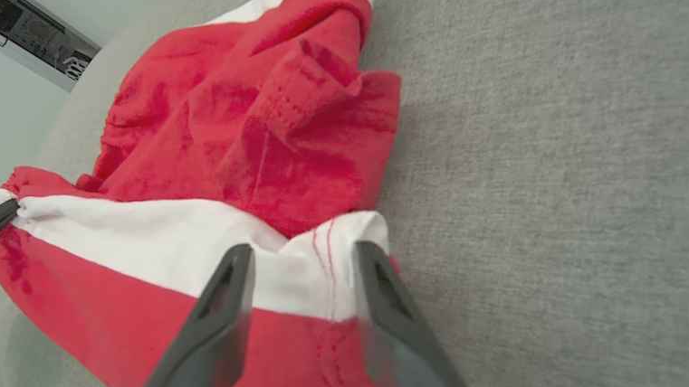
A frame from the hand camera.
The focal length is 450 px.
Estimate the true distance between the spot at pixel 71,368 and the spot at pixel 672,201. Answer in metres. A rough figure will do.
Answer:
0.29 meters
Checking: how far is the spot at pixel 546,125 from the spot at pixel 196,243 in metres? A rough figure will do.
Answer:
0.12 meters
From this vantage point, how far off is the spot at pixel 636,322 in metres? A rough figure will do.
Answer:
0.11 meters
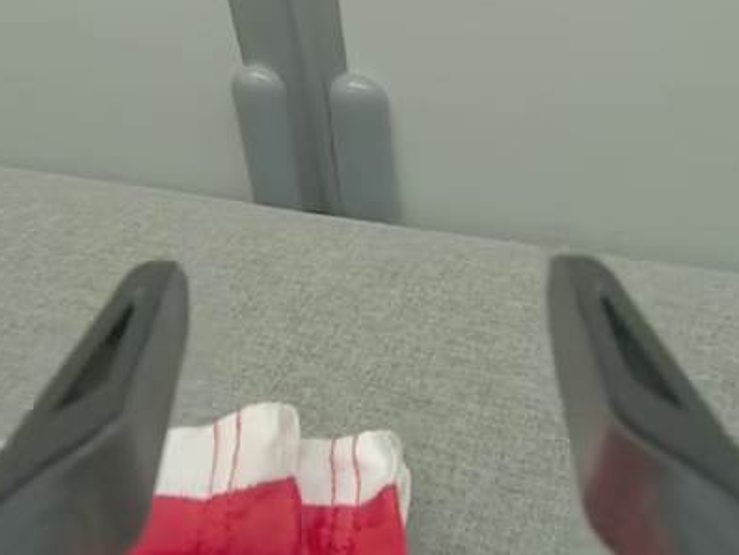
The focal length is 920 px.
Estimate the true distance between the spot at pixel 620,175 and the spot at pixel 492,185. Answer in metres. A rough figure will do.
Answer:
0.08 meters
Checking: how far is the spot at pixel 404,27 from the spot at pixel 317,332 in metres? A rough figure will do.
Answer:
0.34 meters
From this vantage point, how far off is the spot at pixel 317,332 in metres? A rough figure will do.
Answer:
0.25 meters
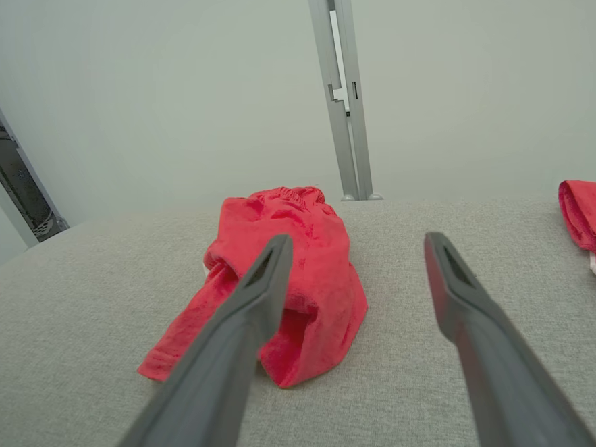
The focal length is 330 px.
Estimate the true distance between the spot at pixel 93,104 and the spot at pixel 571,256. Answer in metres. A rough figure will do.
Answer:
1.11 meters
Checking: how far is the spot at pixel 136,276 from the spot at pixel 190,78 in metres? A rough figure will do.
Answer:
0.57 meters
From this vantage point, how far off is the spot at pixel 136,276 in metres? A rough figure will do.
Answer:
0.42 meters
